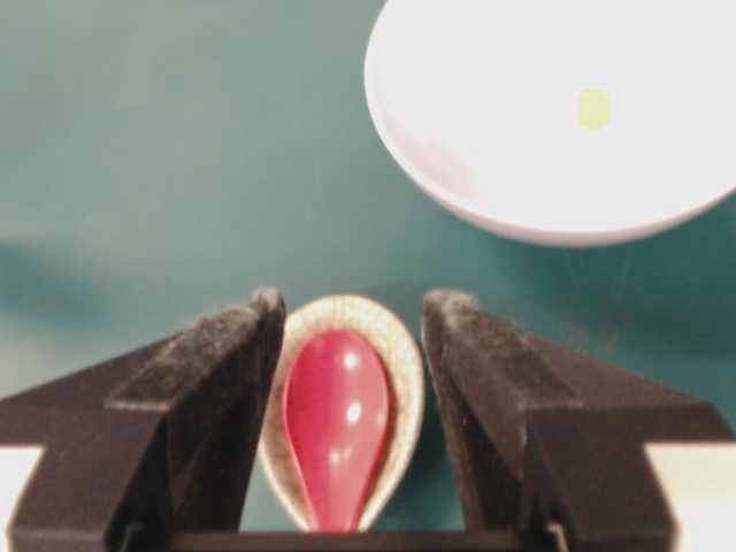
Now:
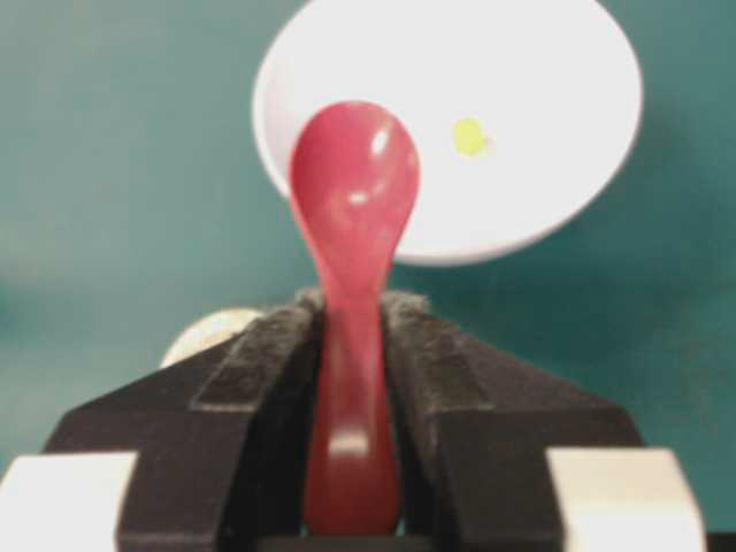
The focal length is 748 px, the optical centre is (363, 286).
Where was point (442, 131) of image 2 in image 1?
[562, 106]
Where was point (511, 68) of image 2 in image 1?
[641, 35]
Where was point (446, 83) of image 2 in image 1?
[567, 53]
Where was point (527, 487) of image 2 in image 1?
on the gripper
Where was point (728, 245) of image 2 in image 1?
out of view
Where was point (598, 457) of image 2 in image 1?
on the gripper
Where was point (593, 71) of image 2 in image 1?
out of view
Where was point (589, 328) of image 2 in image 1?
out of view
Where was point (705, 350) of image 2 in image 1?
out of view
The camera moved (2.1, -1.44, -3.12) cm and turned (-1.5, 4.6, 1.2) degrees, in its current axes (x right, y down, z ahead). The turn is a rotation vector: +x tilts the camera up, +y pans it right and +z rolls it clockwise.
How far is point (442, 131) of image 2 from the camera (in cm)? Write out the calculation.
In image 1: (562, 106)
Lens distortion: small
Corrected for the turn = (562, 106) rotated by (1.5, -4.6, -1.2) degrees = (496, 85)
Shift in x = 496 − 442 = 54 px
Pixels from centre = 496 − 363 = 133 px
Depth = (focal length × move right − pixels from centre × move ahead) ÷ shift = (748 × 2.1 − 133 × (-3.12)) ÷ 54 = (1570.8 − (-414.96)) ÷ 54 = 1985.76 ÷ 54 = 36.8 cm
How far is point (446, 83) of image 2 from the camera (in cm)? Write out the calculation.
In image 1: (567, 53)
Lens distortion: small
Corrected for the turn = (567, 53) rotated by (1.5, -4.6, -1.2) degrees = (500, 32)
Shift in x = 500 − 446 = 54 px
Pixels from centre = 500 − 363 = 137 px
Depth = (focal length × move right − pixels from centre × move ahead) ÷ shift = (748 × 2.1 − 137 × (-3.12)) ÷ 54 = (1570.8 − (-427.44)) ÷ 54 = 1998.24 ÷ 54 = 37.0 cm
